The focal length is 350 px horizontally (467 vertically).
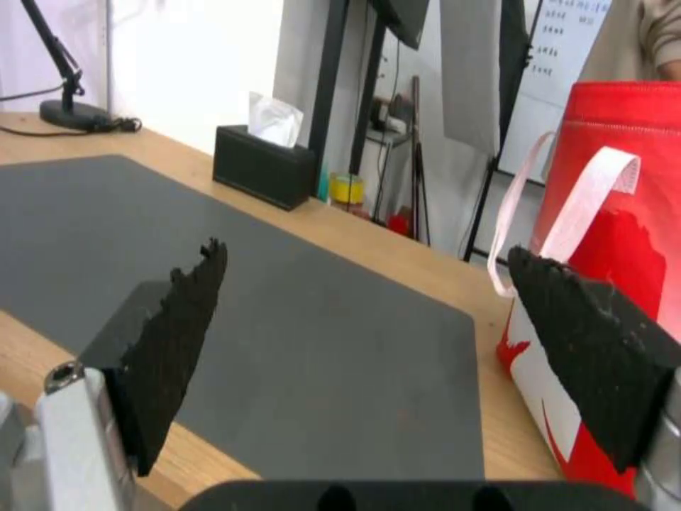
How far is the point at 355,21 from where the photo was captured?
1.207m

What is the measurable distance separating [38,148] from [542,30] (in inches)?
107.89

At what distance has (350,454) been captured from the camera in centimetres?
32.2

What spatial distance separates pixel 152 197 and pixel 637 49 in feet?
3.690

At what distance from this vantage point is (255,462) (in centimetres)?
29.6

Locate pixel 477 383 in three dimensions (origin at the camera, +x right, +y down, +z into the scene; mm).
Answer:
(179, 125, 448)

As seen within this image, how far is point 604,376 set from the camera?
8.6 cm

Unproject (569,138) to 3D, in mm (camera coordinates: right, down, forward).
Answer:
(204, -78, 304)

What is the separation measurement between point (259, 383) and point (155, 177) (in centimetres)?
51.0

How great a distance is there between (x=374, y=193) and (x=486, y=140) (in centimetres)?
90.4

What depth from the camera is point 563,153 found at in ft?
1.036

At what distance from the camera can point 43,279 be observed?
395 mm

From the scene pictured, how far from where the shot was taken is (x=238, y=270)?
0.506m

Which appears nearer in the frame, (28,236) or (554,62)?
(28,236)

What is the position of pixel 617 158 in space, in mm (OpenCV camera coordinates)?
(201, -53, 248)

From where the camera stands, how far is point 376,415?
36.5 cm

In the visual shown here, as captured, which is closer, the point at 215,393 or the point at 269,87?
the point at 215,393

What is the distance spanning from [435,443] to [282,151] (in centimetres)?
55.7

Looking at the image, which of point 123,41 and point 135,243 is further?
point 123,41

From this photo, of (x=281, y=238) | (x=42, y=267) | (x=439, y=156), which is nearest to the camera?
(x=42, y=267)

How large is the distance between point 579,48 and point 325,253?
251.5 cm

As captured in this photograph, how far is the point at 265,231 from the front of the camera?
632 millimetres

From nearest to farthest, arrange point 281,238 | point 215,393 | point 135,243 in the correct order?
point 215,393 < point 135,243 < point 281,238
